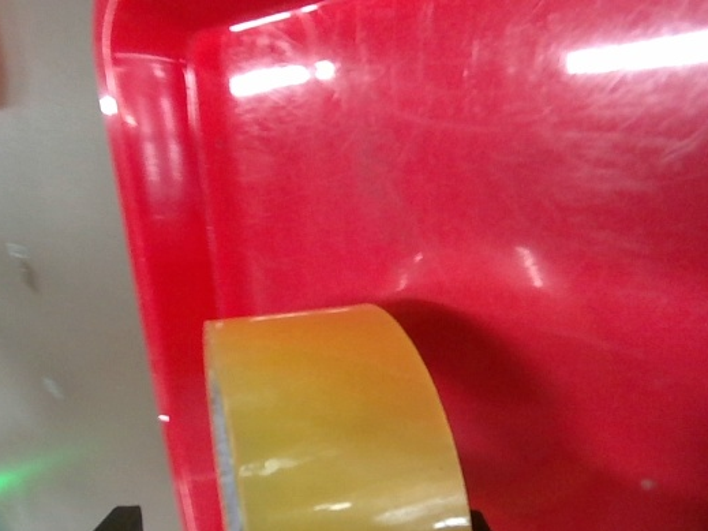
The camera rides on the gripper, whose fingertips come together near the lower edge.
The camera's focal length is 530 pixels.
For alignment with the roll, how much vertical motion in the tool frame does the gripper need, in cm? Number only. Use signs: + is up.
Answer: 3.4
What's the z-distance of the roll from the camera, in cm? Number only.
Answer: 11.3
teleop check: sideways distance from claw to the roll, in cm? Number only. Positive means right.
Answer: 1.0
